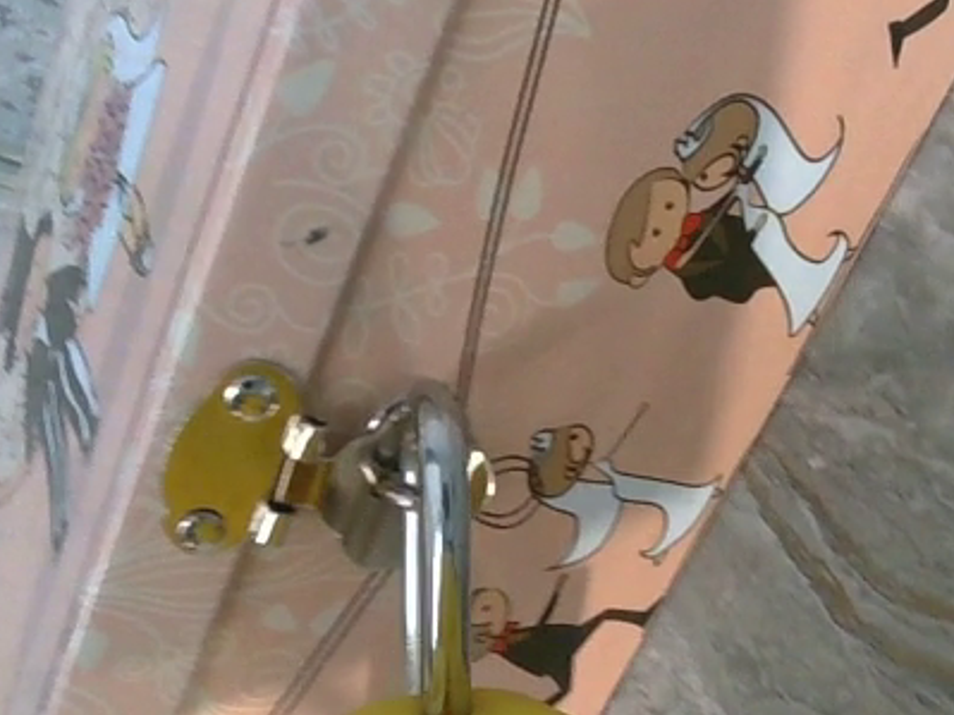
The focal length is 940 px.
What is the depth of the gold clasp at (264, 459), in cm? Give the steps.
Real size ≈ 2.3 cm
Endpoints: (169, 451), (398, 472)
Size in pixels = √((398 − 169)² + (472 − 451)²) = 230 px
Depth = focal length × real size / size in pixels = 940 × 2.3 / 230 = 9.4 cm
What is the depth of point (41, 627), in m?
0.12
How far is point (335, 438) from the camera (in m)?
0.10
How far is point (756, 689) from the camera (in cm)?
12.6
